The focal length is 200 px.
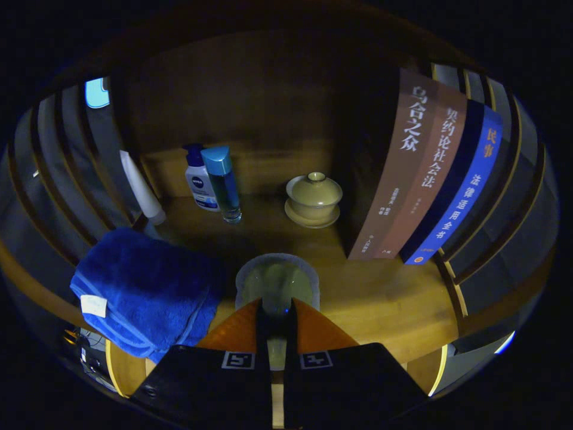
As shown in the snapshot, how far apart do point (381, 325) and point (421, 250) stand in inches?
4.80

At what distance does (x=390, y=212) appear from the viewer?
0.185 meters

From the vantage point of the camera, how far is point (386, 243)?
0.731 ft

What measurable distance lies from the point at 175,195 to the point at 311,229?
29.4cm

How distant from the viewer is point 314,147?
0.982ft

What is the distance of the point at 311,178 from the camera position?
0.874 feet

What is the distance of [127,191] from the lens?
25.8 centimetres

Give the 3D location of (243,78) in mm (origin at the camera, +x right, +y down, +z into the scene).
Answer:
(-59, -230, 212)

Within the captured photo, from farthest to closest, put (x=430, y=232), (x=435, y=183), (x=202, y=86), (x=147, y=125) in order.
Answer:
(x=147, y=125)
(x=202, y=86)
(x=430, y=232)
(x=435, y=183)

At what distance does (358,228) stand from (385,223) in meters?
0.034

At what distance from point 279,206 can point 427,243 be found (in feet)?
0.794

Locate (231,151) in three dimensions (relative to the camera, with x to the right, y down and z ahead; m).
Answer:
(-0.090, -0.122, 0.303)

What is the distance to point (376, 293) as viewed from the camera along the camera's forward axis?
0.206 m

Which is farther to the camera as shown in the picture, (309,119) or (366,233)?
(309,119)

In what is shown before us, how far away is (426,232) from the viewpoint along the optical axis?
192 mm

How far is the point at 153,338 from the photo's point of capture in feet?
0.368

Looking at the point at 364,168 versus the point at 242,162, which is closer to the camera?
the point at 364,168

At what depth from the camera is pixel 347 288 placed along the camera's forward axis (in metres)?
0.216

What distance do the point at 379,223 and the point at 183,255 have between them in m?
0.218

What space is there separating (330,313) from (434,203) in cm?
18.5

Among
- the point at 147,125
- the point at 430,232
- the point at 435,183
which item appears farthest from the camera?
the point at 147,125

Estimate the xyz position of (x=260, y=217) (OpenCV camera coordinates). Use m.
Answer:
(-0.042, 0.004, 0.315)

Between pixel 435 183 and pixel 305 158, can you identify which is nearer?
pixel 435 183
